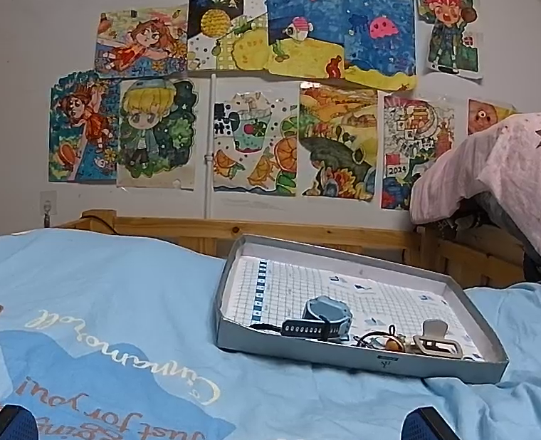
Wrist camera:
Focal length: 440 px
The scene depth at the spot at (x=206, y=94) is 133.8 centimetres.
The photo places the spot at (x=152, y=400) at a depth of 32.2 centimetres.
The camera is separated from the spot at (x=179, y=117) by 134.2 centimetres.
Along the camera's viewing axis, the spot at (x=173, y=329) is 43.7 centimetres out.
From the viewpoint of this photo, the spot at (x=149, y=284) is 48.7 centimetres away.
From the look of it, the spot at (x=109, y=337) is 38.6 centimetres from the camera.
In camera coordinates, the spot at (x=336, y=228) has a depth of 136.5 centimetres.
